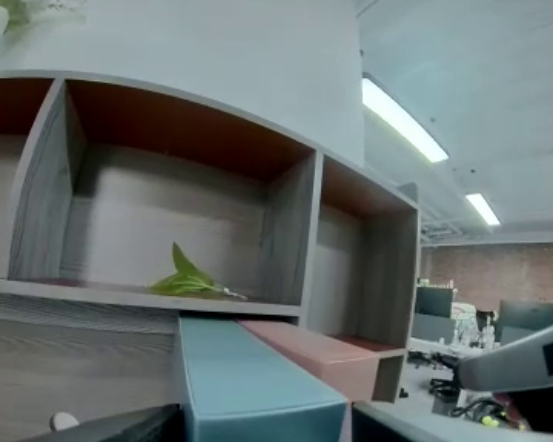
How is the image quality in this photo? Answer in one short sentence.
The picture is a little soft and grainy, with visible wide-angle distortion.
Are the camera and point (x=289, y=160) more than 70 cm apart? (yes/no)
no
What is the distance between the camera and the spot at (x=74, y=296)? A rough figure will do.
15 cm
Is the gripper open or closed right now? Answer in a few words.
Open, at least partly
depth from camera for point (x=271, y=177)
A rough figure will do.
39 cm
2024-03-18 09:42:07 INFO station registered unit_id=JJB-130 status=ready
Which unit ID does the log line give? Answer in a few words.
JJB-130
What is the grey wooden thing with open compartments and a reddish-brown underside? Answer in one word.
Shelf
